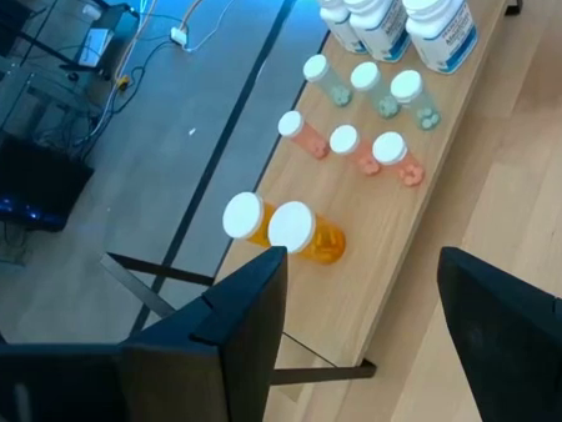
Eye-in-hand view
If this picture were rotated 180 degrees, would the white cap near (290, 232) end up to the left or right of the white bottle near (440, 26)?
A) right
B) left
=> A
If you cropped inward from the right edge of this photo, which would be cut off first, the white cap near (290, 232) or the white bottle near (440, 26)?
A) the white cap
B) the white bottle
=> B
